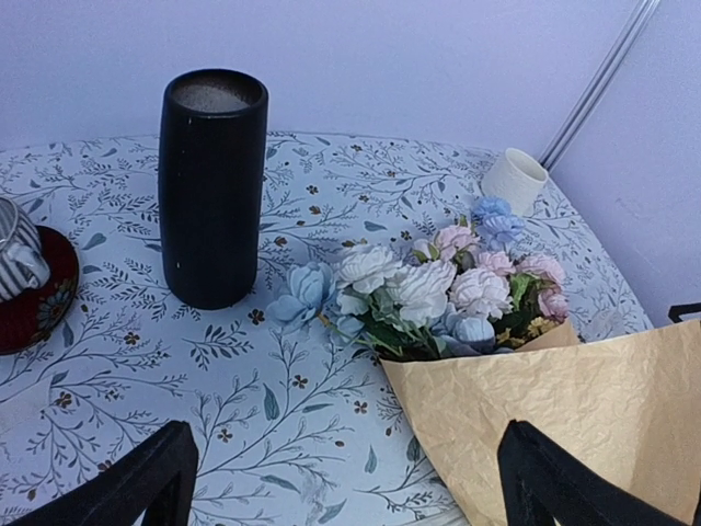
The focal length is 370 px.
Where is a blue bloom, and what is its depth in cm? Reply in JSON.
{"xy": [310, 287], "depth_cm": 28.5}
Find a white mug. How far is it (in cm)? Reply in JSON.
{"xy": [517, 178], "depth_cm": 56.1}
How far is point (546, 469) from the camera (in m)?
0.07
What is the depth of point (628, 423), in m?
0.23
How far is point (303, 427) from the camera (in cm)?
30.8
